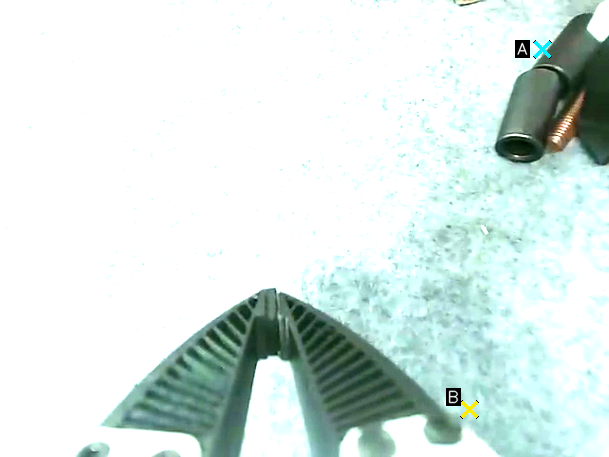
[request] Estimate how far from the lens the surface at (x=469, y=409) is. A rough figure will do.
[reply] 6 inches
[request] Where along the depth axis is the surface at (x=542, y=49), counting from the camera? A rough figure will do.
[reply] 8 inches
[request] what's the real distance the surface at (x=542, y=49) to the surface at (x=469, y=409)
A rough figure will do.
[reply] 6 inches
